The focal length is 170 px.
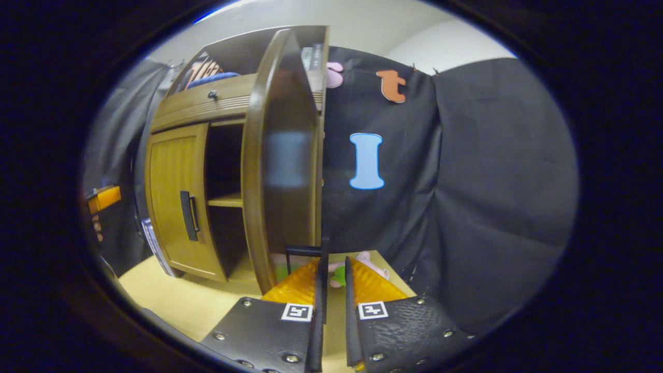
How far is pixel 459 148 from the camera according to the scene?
676 millimetres

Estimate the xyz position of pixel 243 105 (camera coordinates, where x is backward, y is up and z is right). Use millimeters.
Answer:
(-300, 222, -212)

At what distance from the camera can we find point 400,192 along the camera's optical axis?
83.0 centimetres

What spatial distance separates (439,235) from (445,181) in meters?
0.357

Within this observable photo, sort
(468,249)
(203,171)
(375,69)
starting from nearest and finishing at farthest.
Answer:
1. (203,171)
2. (468,249)
3. (375,69)

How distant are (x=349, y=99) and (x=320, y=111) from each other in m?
0.534

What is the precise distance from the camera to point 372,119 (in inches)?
30.34

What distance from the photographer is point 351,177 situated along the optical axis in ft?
2.583

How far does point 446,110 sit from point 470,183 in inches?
20.69

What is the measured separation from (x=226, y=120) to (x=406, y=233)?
98.8 cm

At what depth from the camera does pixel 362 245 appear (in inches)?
33.42

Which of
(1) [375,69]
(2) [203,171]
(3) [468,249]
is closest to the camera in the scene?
(2) [203,171]

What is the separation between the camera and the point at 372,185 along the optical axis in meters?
0.801

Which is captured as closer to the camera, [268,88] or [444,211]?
[268,88]

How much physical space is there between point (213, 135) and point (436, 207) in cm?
107.5

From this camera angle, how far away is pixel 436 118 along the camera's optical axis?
795 mm

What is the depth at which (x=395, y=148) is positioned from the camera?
79.7 centimetres

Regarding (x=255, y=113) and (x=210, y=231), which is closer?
(x=255, y=113)

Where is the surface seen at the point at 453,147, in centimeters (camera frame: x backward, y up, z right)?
(-71.3, 25.9, 65.4)

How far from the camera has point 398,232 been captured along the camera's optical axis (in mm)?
867

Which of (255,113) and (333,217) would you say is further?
(333,217)

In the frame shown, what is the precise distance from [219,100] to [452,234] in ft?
3.737

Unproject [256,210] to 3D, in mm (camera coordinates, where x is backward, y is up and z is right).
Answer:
(-90, -14, -47)
